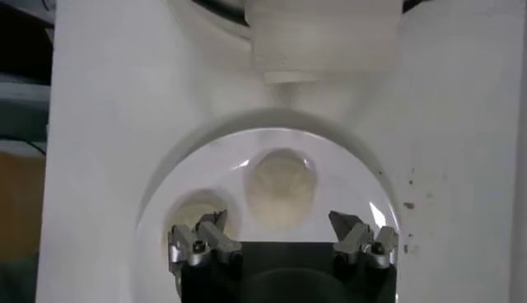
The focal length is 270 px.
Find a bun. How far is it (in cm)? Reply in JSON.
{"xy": [282, 185], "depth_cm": 31.8}
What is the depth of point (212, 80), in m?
0.317
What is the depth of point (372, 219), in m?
0.329
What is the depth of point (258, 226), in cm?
32.1
